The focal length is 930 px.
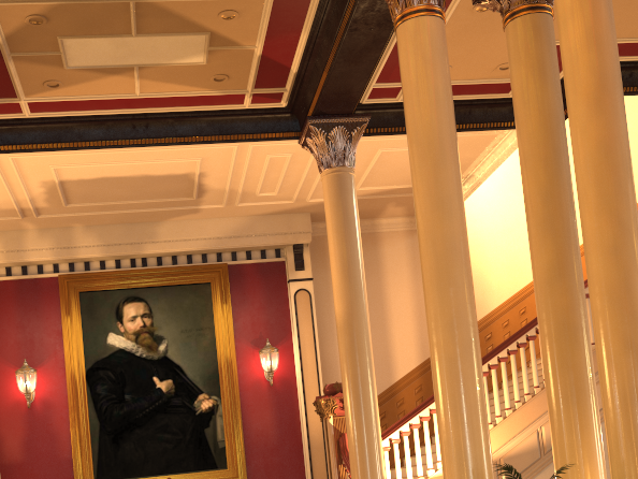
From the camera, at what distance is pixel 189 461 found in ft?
44.9

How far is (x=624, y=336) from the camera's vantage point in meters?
5.72

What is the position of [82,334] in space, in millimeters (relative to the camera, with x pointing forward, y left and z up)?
(13954, 3521, -1415)

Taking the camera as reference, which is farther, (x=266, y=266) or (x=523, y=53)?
(x=266, y=266)

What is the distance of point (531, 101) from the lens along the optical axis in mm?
7007

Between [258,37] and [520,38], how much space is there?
269 cm

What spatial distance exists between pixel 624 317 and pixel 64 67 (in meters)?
5.71

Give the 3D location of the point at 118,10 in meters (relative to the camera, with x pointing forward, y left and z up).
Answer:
(8.21, 1.68, 1.84)

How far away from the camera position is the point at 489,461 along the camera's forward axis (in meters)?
6.24

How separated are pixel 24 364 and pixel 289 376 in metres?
3.94

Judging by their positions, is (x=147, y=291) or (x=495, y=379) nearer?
(x=495, y=379)

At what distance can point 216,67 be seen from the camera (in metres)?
9.39

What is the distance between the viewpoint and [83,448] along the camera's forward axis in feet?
44.2

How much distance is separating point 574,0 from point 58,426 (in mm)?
9971

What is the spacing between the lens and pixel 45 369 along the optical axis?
541 inches

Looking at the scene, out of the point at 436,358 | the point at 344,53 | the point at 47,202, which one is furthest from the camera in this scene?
the point at 47,202

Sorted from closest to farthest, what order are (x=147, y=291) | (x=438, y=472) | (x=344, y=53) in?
(x=344, y=53) < (x=438, y=472) < (x=147, y=291)

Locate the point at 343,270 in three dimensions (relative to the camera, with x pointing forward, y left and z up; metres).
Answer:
(9.76, -0.26, -0.32)

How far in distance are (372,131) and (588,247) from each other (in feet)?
16.4

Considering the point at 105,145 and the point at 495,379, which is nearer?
the point at 105,145

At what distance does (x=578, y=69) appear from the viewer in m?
6.21

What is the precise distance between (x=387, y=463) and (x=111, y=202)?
5.42 m

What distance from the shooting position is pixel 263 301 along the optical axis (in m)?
14.6
